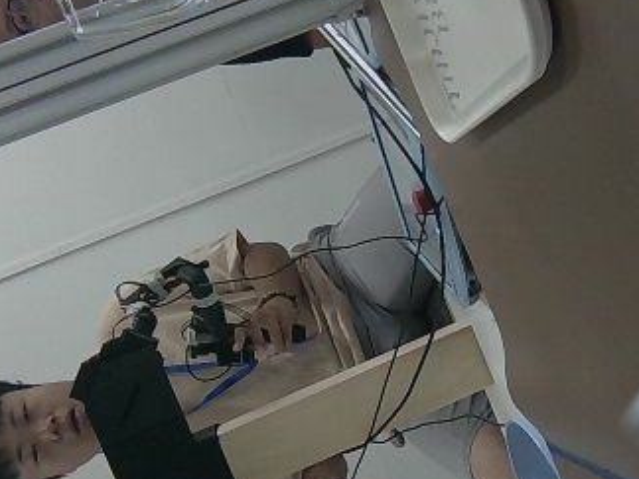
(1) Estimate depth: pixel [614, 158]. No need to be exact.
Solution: 15 inches
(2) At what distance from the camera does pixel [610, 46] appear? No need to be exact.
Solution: 14 inches
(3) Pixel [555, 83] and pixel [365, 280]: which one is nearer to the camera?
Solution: Pixel [555, 83]
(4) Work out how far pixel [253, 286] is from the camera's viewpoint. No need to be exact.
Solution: 69 inches
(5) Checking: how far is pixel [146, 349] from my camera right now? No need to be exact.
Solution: 50 inches
